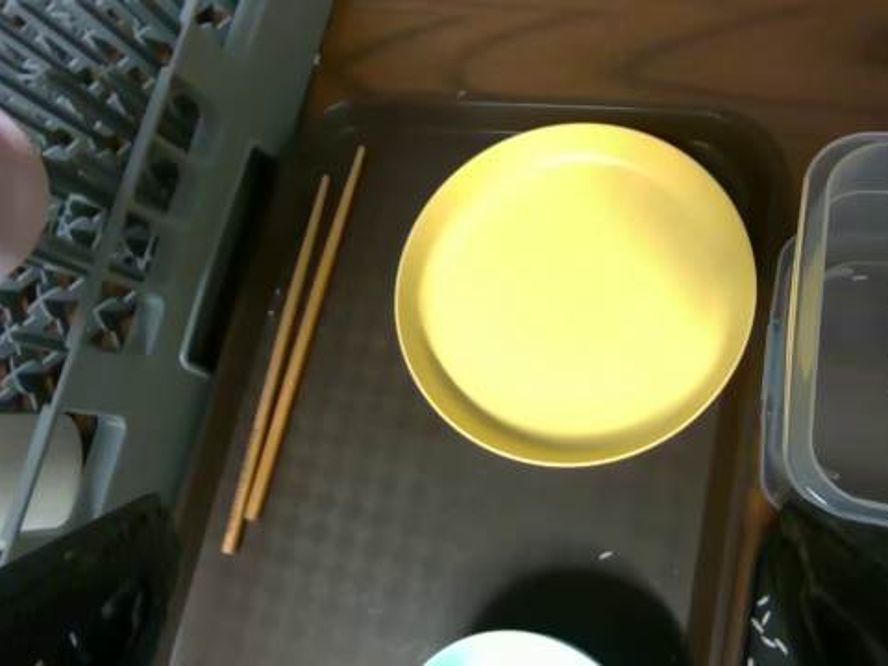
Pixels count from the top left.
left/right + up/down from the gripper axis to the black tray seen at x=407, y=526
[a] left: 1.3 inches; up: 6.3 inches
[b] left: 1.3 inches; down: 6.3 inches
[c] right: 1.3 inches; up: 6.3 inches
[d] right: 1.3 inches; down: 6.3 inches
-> b
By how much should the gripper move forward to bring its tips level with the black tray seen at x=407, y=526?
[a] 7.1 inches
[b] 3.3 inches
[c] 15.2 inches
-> a
